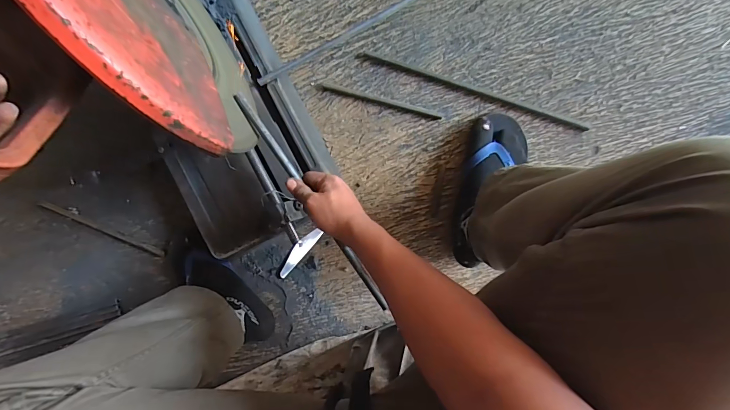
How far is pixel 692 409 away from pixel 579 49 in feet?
1.904

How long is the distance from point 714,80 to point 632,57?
0.131 meters

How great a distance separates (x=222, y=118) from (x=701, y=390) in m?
0.382

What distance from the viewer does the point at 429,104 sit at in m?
0.621

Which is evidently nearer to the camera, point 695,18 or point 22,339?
point 695,18

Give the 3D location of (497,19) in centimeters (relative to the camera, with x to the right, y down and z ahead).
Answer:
(22.6, -31.8, 59.9)

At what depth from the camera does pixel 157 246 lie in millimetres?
692

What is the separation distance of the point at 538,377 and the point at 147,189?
2.352 feet

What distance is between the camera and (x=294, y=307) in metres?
0.671

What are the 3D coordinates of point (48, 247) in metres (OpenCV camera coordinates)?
(-0.645, 0.087, 0.711)

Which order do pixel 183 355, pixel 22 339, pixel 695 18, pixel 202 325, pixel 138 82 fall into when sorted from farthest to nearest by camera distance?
pixel 22 339 > pixel 695 18 > pixel 202 325 > pixel 183 355 > pixel 138 82

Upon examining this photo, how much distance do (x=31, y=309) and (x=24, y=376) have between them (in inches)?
21.87

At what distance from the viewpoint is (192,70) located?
31.3 cm

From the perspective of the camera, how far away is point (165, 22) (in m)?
0.308

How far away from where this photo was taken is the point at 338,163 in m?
0.649

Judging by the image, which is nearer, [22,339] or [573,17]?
[573,17]

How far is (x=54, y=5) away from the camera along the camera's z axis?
21.0cm

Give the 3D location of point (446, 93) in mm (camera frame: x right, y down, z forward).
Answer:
(144, -196, 617)

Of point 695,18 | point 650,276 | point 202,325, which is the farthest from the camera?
point 695,18

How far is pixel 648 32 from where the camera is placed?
0.572 metres

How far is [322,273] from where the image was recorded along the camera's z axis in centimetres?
66.1

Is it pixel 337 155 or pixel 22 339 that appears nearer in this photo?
pixel 337 155

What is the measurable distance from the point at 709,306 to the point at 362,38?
0.606 metres
